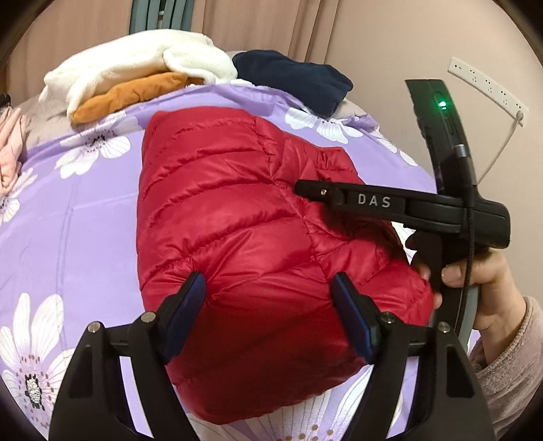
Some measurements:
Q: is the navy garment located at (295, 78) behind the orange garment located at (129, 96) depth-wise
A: yes
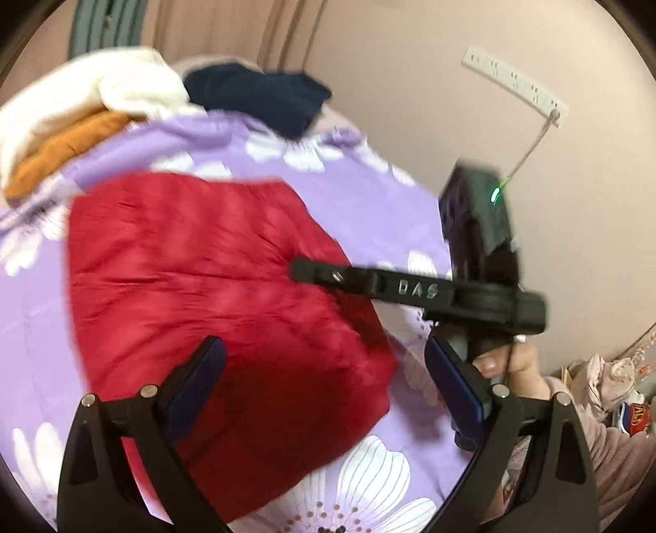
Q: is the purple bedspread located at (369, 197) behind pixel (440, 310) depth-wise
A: yes
